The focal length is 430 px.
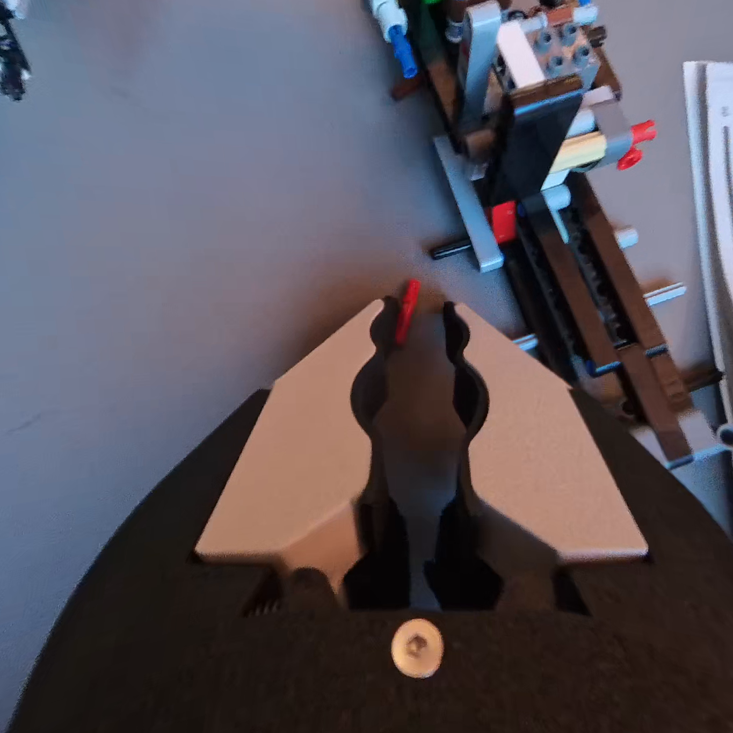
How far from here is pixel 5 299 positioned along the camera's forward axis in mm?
173

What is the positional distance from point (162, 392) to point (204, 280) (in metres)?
0.042

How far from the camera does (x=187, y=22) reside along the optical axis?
182 mm

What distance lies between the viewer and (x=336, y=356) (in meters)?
0.107

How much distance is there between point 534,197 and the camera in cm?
13.2

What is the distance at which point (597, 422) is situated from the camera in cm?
8.0

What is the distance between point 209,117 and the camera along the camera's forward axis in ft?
0.573

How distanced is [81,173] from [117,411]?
9.2cm

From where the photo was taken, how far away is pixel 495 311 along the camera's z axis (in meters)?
0.150

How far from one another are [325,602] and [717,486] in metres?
0.142

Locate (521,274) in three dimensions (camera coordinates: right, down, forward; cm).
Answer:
(5.6, -3.3, 14.5)

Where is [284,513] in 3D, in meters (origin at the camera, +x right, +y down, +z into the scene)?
(-0.012, 0.023, 0.073)

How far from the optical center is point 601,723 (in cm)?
4.2

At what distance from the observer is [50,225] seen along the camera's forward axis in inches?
6.90

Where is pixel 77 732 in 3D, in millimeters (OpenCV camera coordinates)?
(-30, 39, 53)
